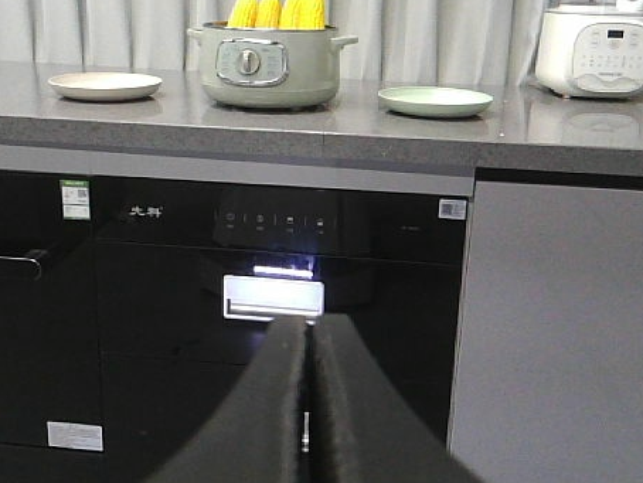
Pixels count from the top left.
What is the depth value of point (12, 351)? It's roughly 1.221 metres from the lens.
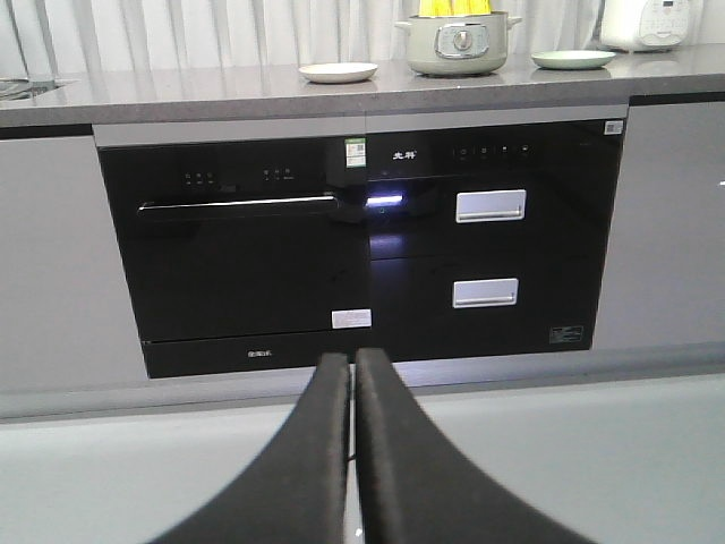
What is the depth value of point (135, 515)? It's roughly 1.210 metres from the lens.
